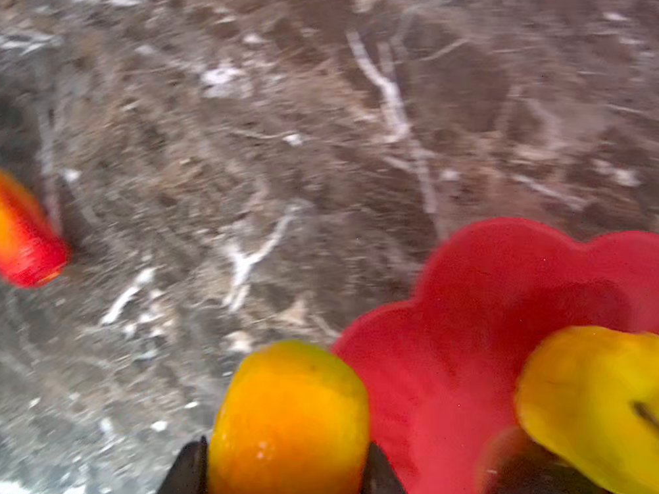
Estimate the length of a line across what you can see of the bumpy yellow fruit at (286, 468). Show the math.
Actual size ≈ 2.7 cm
Opposite edges: (207, 463), (361, 474)
Apparent size = sqrt((361 - 207)^2 + (474 - 463)^2) = 154 px
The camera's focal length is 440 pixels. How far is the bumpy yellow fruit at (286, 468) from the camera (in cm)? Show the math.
Distance = focal length * actual size / apparent size = 440 * 2.7 / 154 = 7.7 cm
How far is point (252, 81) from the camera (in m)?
0.295
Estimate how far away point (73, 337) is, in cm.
25.1
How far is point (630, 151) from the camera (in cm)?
28.1
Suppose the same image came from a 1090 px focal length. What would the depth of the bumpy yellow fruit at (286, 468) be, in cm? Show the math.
Distance = focal length * actual size / apparent size = 1090 * 2.7 / 154 = 19.1 cm
